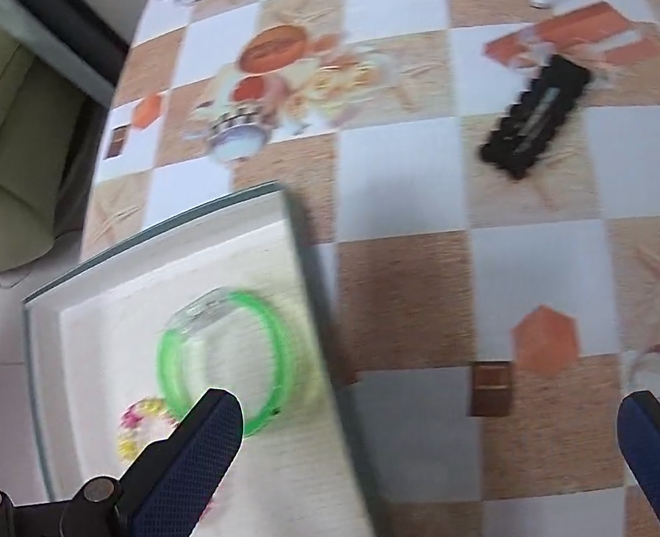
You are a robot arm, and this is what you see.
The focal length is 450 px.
Tell me the distance from the viewpoint to the spot at pixel <587, 338>. (Unit: millimeters) -> 178 millimeters
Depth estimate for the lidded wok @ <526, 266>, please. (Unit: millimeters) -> I can't find the lidded wok in this picture.
The spot at pixel <424, 511> vs the spot at pixel <304, 11>: is the first one nearer the camera? True or false? -> true
